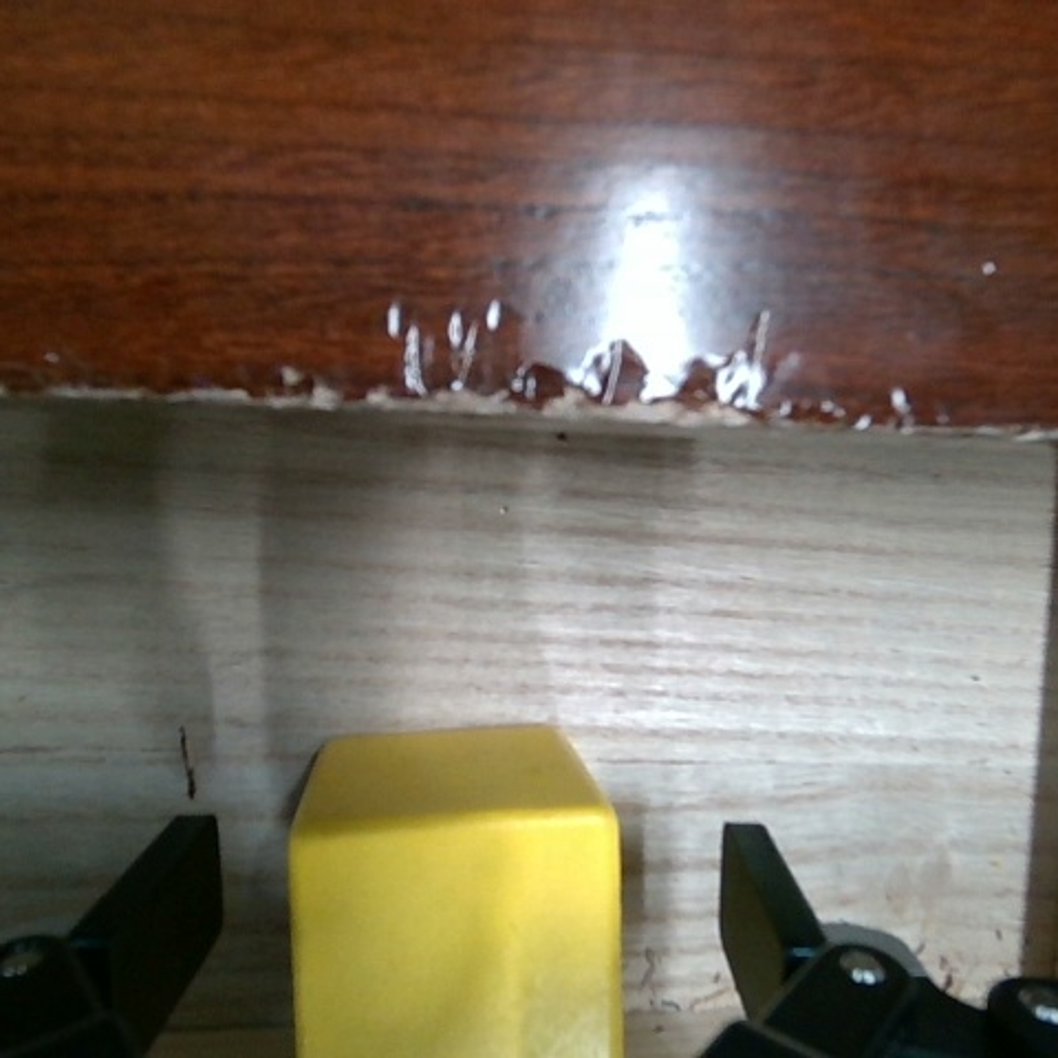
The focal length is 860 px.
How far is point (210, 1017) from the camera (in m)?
0.169
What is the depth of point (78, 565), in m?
0.163
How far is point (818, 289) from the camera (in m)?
0.091
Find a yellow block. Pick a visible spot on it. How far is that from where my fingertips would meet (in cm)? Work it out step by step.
Where the fingertips would meet: pixel (478, 843), depth ~ 16.4 cm
Yellow block: pixel (452, 854), depth ~ 12.6 cm
Forward = object depth - fingertip depth = 12.6 - 16.4 = -3.8 cm
Right of the fingertips ~ -0.1 cm
Down from the fingertips ~ -1.2 cm
Distance = sqrt(forward**2 + right**2 + down**2) = sqrt((-3.8)**2 + (-0.1)**2 + (-1.2)**2) = 4.0 cm
